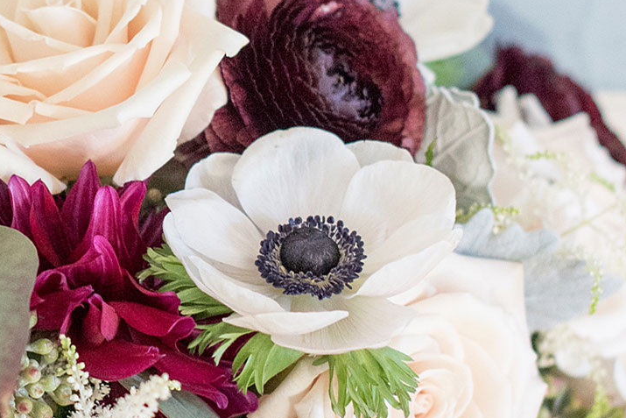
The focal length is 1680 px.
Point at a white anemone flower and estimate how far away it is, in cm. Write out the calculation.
Pixel: (314, 236)
Opposite edges: (167, 230), (454, 243)
Apparent size = √((454 - 167)² + (243 - 230)²) = 287 px
Physical size ≈ 7.2 cm
Distance from the camera = focal length · physical size / apparent size = 1680 · 7.2 / 287 = 42.1 cm
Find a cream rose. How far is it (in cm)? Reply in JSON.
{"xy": [78, 62], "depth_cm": 42.2}
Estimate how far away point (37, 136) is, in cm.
41.8
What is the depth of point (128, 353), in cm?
40.6
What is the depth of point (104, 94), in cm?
42.6
